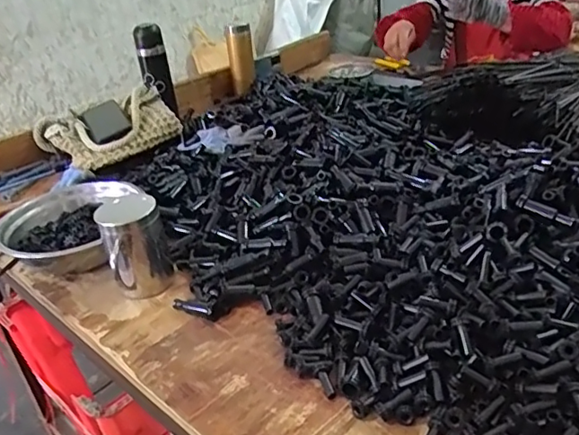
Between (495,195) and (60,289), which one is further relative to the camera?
(60,289)

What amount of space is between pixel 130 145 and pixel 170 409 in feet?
2.002

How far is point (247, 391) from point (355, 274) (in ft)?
0.596

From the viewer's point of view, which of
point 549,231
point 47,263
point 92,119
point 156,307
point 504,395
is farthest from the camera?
point 92,119

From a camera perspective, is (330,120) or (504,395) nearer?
(504,395)

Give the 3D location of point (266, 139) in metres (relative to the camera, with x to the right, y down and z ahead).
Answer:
(-0.042, -0.141, 0.992)

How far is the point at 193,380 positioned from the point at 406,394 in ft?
0.733

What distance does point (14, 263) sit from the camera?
0.835 meters

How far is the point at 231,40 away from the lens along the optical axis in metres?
1.318

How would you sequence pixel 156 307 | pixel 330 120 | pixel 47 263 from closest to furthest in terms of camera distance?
pixel 156 307
pixel 47 263
pixel 330 120

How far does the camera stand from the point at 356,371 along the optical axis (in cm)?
55.4

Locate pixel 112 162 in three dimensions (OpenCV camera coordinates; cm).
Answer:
(-33.2, -10.4, 102.7)

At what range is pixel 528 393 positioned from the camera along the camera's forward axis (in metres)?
0.498

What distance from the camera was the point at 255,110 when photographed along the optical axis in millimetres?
1068

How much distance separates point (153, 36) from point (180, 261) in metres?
0.608

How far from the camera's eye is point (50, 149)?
1.120m

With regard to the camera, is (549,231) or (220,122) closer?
(549,231)

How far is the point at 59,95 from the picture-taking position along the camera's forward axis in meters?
2.520

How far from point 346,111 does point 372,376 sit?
2.015 ft

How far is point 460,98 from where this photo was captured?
98.3 cm

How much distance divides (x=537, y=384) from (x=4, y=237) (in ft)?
2.383

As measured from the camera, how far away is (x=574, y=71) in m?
1.055

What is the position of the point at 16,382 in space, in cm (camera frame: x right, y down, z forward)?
(-75.4, 45.5, 151.1)
